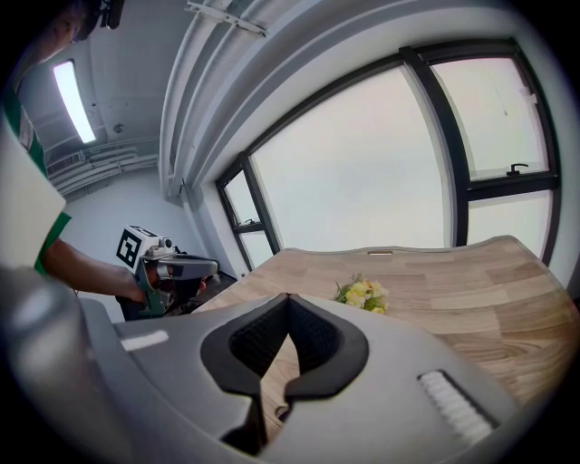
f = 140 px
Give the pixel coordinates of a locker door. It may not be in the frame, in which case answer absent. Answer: absent
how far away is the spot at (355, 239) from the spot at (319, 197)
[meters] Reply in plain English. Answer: Around 0.47m.
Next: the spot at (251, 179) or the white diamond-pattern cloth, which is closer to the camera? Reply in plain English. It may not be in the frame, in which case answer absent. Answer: absent
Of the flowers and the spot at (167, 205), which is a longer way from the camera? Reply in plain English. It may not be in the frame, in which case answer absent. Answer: Probably the spot at (167, 205).
